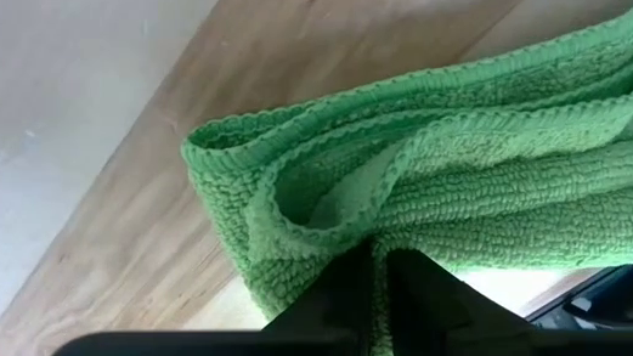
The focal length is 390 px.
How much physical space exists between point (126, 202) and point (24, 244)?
2.5 centimetres

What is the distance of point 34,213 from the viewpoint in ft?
0.279

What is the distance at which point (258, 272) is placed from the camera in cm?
9.5

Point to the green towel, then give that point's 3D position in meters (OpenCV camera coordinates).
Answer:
(345, 235), at (0.007, 0.013, 0.090)

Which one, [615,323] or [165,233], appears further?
[615,323]

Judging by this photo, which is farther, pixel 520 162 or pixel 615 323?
pixel 615 323

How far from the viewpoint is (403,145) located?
0.290 feet

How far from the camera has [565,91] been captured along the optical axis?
9.3 cm

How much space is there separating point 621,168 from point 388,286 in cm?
7.1

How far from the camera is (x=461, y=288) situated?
0.070 metres

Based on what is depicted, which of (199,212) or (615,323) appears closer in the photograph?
(199,212)

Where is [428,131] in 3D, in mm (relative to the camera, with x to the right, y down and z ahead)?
(25, -10, 88)

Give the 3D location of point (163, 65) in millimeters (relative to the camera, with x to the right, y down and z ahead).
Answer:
(-27, -20, 71)

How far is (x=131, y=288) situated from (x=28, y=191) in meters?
0.041

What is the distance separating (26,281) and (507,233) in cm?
12.0

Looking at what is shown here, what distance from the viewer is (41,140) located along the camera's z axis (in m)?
0.075

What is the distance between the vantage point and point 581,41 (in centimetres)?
8.6

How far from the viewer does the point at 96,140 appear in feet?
0.253
